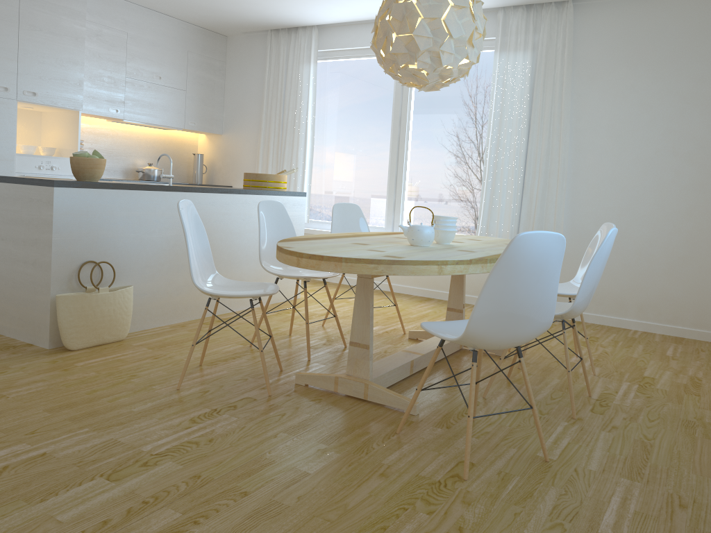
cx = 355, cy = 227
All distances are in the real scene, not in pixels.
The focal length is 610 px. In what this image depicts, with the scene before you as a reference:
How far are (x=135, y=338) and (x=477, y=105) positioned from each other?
3.69 metres

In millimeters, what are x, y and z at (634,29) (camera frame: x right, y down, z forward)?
(2270, -1615, 5004)

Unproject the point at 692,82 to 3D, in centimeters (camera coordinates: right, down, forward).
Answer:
(263, -114, 480)

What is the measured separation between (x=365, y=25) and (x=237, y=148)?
82.1 inches

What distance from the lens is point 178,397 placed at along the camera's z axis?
2.82 meters

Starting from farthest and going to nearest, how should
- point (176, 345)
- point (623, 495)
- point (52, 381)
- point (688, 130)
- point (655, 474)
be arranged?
1. point (688, 130)
2. point (176, 345)
3. point (52, 381)
4. point (655, 474)
5. point (623, 495)

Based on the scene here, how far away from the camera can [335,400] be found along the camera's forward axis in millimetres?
2912

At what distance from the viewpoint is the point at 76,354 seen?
337cm

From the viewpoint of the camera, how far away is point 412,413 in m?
2.79

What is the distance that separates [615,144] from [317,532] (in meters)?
4.30

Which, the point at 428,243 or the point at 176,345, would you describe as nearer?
the point at 428,243

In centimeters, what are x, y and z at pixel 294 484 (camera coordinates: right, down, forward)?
(-20, 87, 207)

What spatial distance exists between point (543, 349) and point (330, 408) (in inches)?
77.1

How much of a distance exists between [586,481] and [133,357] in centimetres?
239

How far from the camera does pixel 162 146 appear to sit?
23.1 ft

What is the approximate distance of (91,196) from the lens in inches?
142

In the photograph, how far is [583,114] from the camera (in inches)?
205

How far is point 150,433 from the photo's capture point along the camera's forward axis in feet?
7.90

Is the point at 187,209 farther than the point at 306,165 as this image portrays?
No

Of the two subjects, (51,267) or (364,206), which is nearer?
(51,267)

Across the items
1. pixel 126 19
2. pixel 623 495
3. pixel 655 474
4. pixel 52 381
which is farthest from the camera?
pixel 126 19

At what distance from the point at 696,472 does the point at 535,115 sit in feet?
11.7

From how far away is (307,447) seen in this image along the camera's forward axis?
7.79 ft
